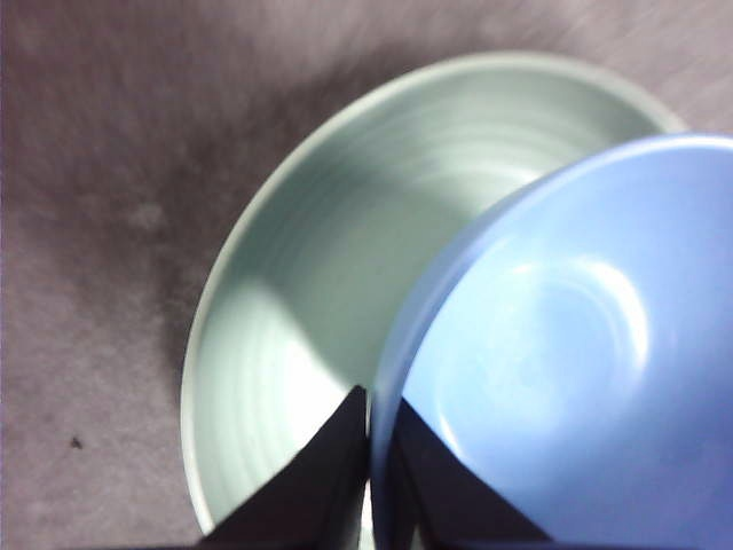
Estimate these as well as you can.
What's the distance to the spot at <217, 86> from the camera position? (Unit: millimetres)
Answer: About 149 millimetres.
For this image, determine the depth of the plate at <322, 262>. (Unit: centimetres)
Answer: About 15.7 centimetres.
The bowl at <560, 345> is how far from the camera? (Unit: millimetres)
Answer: About 165 millimetres.
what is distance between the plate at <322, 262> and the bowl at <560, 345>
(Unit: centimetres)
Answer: About 7.9 centimetres.
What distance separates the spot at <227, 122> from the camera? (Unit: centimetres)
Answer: About 15.1 centimetres.
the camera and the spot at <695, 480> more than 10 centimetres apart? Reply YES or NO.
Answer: YES.
